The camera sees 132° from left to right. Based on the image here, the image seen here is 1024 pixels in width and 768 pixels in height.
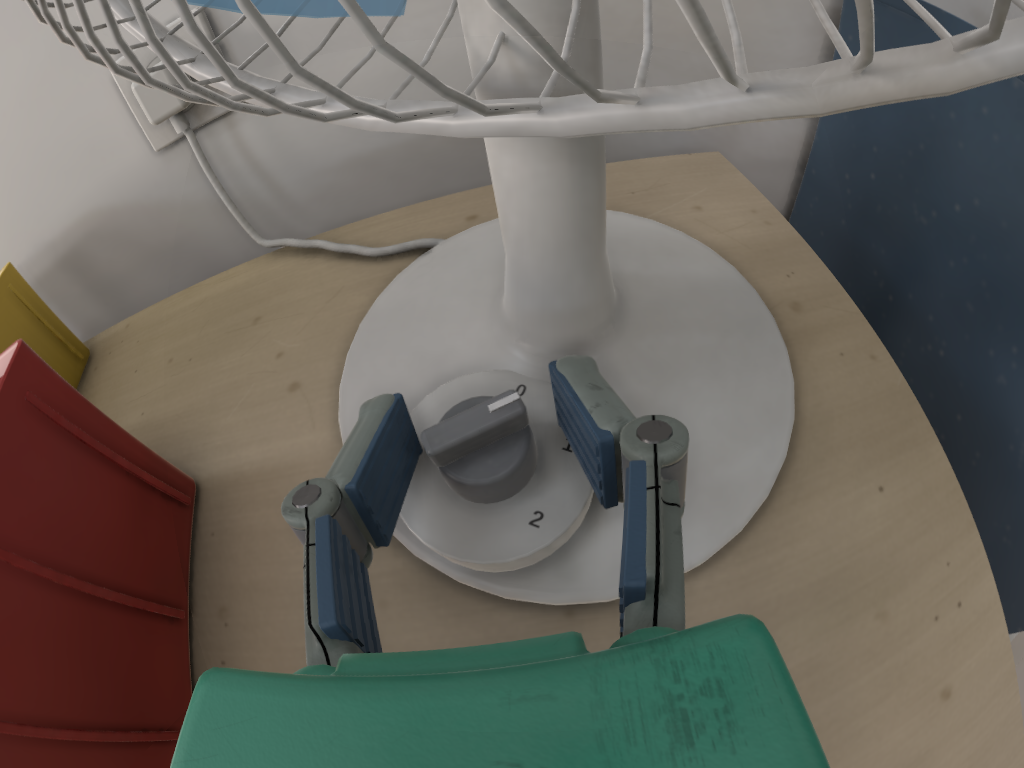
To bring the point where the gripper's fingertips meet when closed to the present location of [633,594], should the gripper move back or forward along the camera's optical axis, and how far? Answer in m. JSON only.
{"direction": "back", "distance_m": 0.065}

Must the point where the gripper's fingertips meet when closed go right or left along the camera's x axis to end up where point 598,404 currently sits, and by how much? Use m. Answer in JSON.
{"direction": "right", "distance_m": 0.029}

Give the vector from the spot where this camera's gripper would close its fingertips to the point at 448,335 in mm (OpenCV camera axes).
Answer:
(-17, -32, 53)

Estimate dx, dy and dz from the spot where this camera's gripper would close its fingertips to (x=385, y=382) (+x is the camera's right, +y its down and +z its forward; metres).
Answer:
(-0.045, -0.013, 0.056)

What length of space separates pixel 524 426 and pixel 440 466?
0.088ft

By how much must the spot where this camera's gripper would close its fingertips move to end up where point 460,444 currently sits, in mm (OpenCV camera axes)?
(-5, 4, -7)

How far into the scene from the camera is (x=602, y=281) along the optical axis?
0.467 ft

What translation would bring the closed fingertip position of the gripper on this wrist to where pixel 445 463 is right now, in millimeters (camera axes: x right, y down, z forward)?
(-10, 10, -3)

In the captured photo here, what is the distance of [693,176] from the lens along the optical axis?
0.275 metres

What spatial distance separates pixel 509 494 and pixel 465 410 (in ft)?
0.098

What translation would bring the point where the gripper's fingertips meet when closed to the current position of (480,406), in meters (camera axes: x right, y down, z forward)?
(0.000, -0.006, -0.004)

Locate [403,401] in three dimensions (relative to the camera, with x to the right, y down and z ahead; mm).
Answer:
(-32, 5, 129)

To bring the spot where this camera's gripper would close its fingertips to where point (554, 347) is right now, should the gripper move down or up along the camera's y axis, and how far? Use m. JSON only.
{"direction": "up", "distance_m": 0.025}

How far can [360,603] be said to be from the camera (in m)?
0.079

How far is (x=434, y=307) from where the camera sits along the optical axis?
0.194 m

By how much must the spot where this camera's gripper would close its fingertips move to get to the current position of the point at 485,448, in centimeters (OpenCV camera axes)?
(0.1, 0.7, 0.1)

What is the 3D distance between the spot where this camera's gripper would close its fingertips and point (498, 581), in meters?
0.057

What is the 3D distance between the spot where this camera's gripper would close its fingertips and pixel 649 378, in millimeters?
66

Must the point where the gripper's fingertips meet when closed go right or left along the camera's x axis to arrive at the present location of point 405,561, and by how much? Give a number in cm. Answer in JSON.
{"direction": "left", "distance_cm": 3.4}

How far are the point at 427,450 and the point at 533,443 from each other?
33 millimetres
